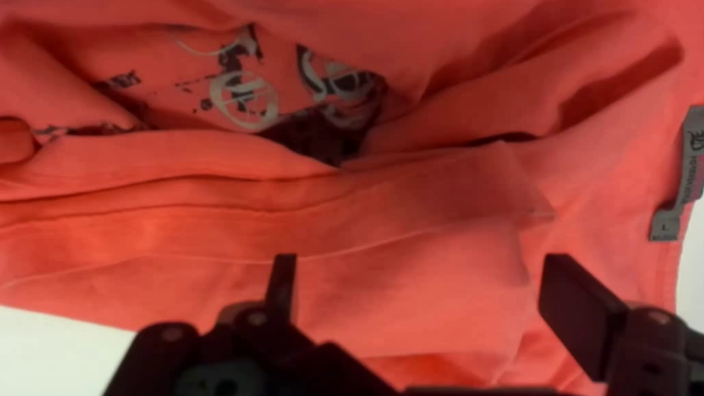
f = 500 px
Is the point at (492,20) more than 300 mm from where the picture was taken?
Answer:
no
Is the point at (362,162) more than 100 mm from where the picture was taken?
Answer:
yes
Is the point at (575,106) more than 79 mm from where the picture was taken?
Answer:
yes
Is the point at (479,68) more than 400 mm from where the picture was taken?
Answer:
no
